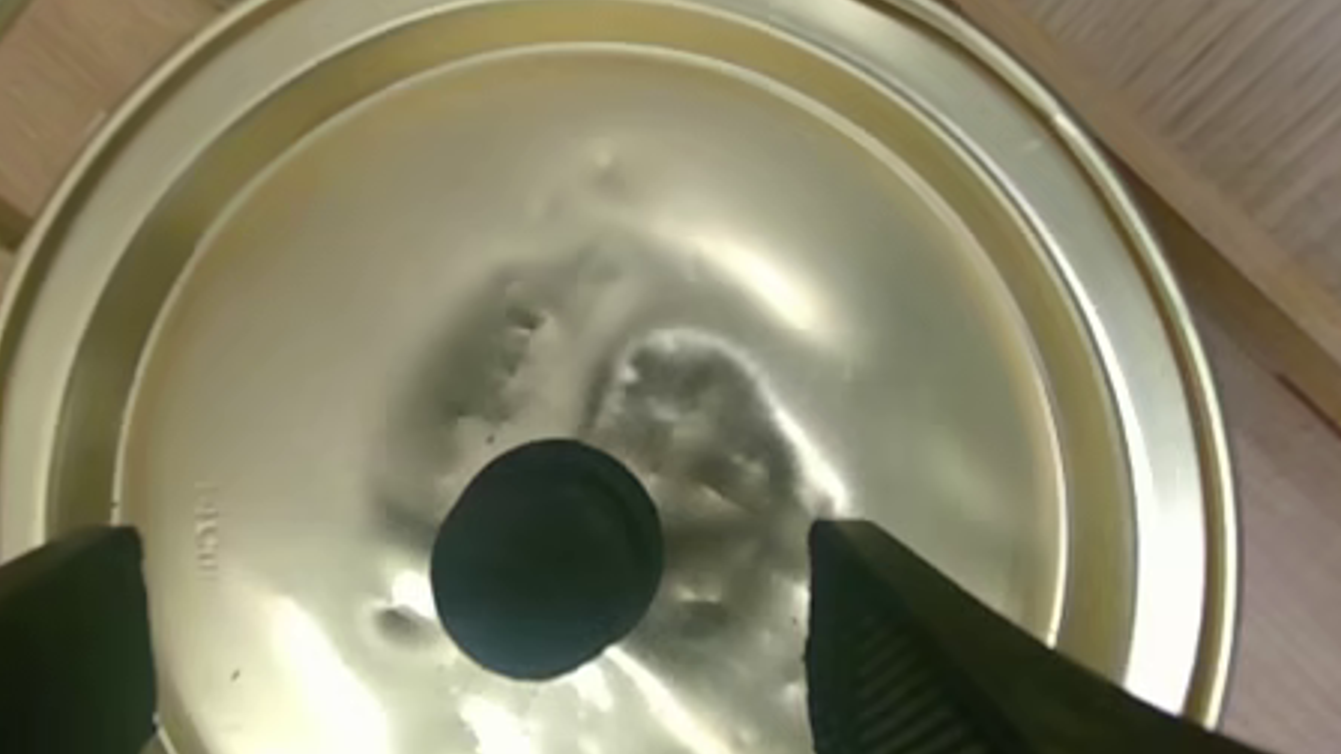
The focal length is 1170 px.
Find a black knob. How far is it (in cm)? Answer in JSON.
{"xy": [546, 558], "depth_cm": 13.0}
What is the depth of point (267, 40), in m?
0.163
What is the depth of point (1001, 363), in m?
0.156
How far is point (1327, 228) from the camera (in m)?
0.211
